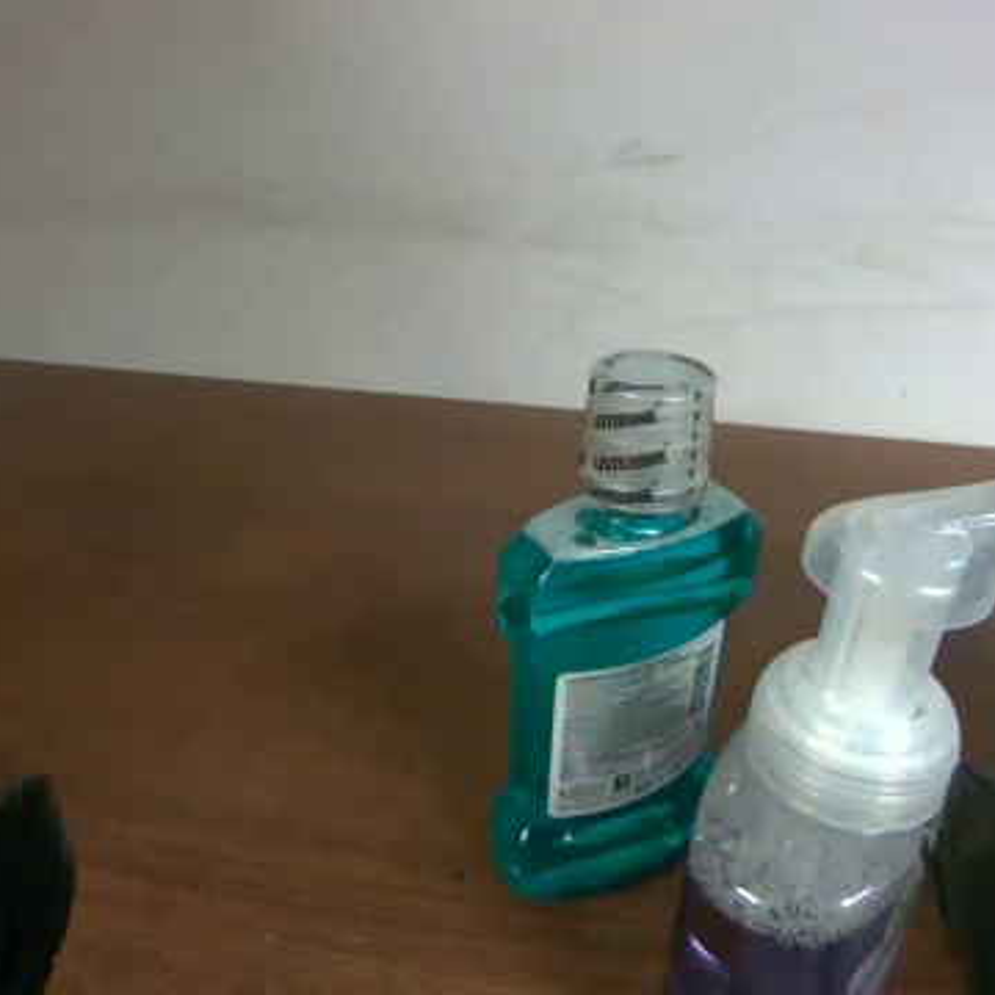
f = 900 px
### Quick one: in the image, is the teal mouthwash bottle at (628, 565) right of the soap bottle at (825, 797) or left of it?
left

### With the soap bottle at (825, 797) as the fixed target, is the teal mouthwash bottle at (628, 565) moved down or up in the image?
down

